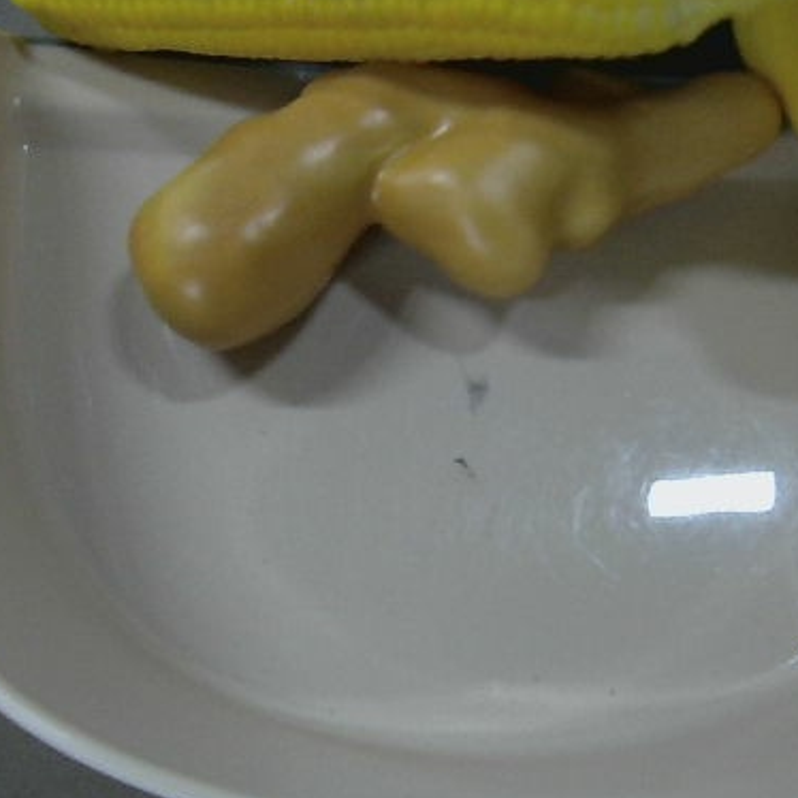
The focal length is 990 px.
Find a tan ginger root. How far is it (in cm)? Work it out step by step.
Location: (481, 171)
Edges: (131, 238), (779, 117)
Apparent span = √((779 − 131)² + (238 − 117)²) = 659 px
Real span ≈ 13.2 cm
Distance from the camera = focal length × real span ÷ apparent span = 990 × 13.2 ÷ 659 = 19.8 cm
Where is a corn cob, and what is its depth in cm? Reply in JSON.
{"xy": [220, 5], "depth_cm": 19.0}
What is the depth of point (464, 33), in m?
0.176
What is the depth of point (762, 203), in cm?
22.2
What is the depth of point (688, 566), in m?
0.211
